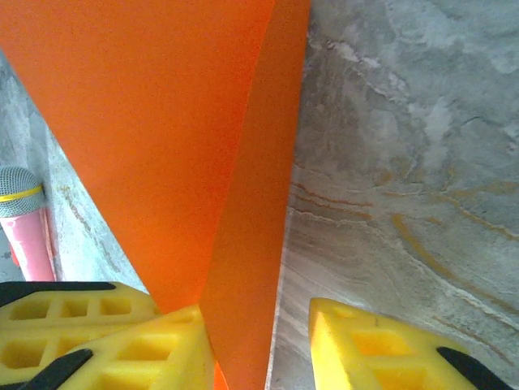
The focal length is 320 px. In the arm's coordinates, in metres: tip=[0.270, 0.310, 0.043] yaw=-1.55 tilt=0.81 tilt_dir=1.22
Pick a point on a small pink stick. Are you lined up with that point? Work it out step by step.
Small pink stick: at (28, 239)
Spot straight below the gripper: (315, 285)
Error right in the image ≈ -0.352 m
Error up in the image ≈ -0.050 m, after correcting for the viewing angle (in raw pixels, the point is above the landing spot)
Image right, in the arm's axes = (cos(yaw), sin(yaw)) = (cos(-1.55), sin(-1.55)) = (0.021, -1.000)
Image up, in the arm's axes = (-sin(yaw), cos(yaw)) = (1.000, 0.021)
Move = error right × image right + error up × image up = -0.352 × (0.021, -1.000) + (-0.050) × (1.000, 0.021) = (-0.057, 0.351) m
New position = tip + move = (0.270, 0.310) + (-0.057, 0.351) = (0.213, 0.661) m
Length of the move = √((-0.057)² + 0.351²) = 0.356 m
Lined up (within 0.02 m)? 0.356 ≥ 0.02, so no
